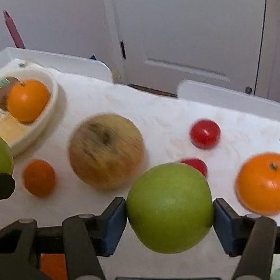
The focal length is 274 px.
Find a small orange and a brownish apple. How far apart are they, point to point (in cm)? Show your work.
Small orange: pixel (38, 177), depth: about 24.7 cm
Brownish apple: pixel (106, 155), depth: about 22.8 cm
Difference across the image: about 7.9 cm
Depth difference = 24.7 - 22.8 = 1.9 cm
Distance = sqrt(difference across the image^2 + depth difference^2) = sqrt(7.9^2 + 1.9^2) = 8.1 cm
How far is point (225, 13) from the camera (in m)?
1.08
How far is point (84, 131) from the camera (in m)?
0.24
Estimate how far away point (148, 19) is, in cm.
127.6
